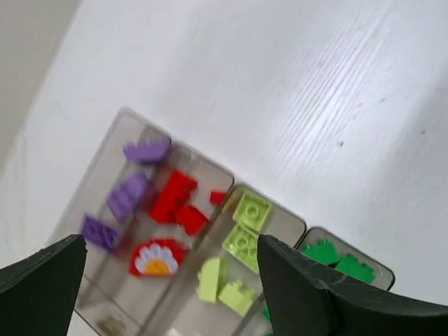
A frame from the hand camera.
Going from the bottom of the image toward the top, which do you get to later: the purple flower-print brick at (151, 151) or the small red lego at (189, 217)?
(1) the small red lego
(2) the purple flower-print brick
(2)
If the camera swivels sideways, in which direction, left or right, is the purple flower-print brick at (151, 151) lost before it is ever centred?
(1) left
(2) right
(2)
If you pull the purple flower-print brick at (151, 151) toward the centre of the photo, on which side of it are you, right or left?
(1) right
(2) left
(1)
